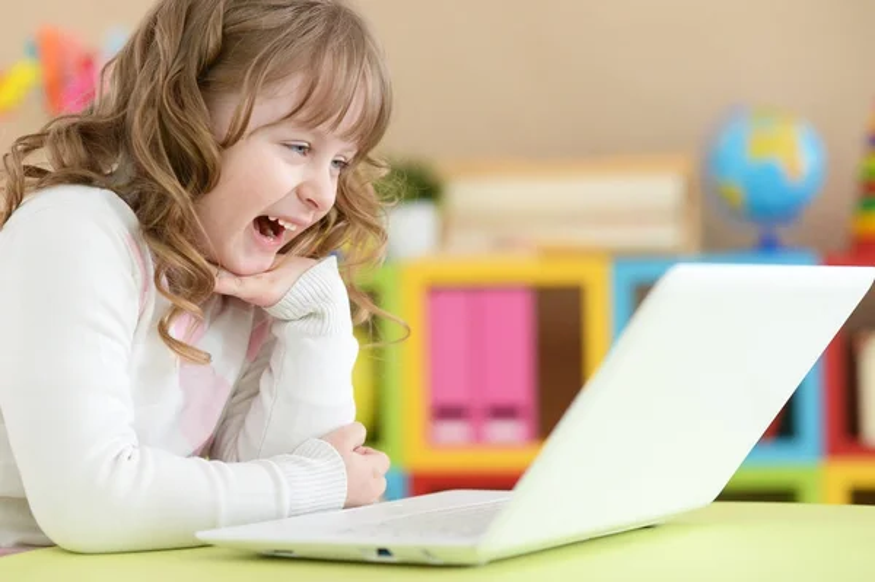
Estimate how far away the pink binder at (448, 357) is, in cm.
272.3
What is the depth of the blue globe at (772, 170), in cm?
272.1
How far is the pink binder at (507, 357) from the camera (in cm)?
270.7
